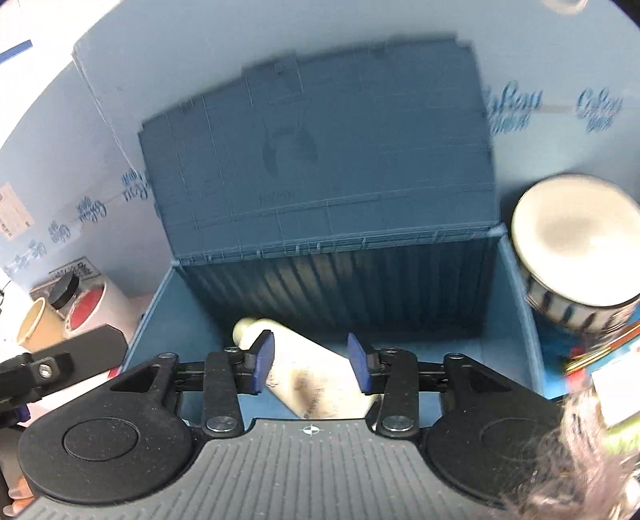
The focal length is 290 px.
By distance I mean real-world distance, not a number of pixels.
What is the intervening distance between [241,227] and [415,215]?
97mm

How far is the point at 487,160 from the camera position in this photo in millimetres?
117

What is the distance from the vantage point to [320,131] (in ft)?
0.447

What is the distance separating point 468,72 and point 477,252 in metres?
0.091

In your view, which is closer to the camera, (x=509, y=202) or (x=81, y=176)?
(x=509, y=202)

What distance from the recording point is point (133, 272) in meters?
0.312

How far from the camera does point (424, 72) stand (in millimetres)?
110

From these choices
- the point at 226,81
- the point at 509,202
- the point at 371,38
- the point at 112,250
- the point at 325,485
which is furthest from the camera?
the point at 112,250

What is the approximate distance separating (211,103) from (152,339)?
14.7 centimetres

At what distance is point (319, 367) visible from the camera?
0.571 feet

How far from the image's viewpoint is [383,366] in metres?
0.090

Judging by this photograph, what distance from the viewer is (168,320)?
0.606 feet

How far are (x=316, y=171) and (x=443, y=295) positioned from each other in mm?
104

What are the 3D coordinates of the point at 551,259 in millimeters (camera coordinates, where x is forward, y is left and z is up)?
(134, -144, 4)

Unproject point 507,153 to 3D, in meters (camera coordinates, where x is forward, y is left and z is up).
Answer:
(0.150, -0.127, 0.071)

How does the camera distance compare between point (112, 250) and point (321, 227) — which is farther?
point (112, 250)

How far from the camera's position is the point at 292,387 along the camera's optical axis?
17.3 centimetres

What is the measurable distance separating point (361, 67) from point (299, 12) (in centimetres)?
4.4

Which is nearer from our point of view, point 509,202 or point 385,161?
point 385,161

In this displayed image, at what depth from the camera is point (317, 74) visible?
12.4 centimetres

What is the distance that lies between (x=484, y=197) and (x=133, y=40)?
215 mm

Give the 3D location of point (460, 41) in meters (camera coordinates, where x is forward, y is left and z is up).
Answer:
(0.097, -0.072, 0.105)

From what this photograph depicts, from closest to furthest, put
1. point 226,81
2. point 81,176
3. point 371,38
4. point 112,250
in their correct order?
point 371,38 < point 226,81 < point 81,176 < point 112,250
